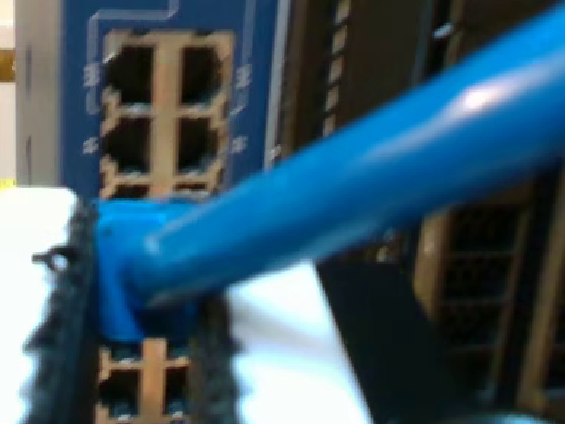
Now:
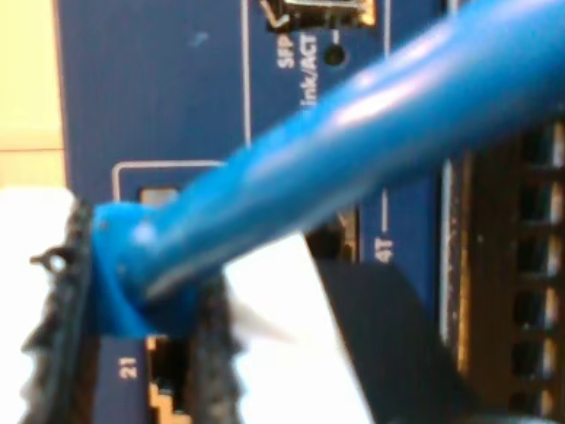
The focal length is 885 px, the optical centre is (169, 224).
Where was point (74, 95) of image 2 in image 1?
out of view
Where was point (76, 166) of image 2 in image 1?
[67, 12]
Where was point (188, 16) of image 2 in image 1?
out of view
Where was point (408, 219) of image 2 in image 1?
[260, 53]
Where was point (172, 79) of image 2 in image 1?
out of view
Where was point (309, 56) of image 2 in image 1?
out of view
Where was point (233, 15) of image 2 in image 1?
out of view
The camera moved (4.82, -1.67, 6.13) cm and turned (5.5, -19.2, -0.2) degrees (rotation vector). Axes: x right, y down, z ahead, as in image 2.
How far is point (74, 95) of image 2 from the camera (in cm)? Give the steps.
Match in image 1: out of view, so can't triangulate
Depth by eye: about 10.2 cm
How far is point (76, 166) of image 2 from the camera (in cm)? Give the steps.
Match in image 1: (67, 12)
Lens distortion: small
With the camera's turn undone = (67, 12) rotated by (-5.5, 19.2, 0.2) degrees = (367, 98)
Shift in x = 367 - 76 = 291 px
Pixels from centre = 367 - 169 = 198 px
Depth = (focal length * move right - pixels from centre * move ahead) / shift = (885 * 4.82 - 198 * 6.13) / 291 = (4265.7 - 1213.74) / 291 = 3051.96 / 291 = 10.5 cm
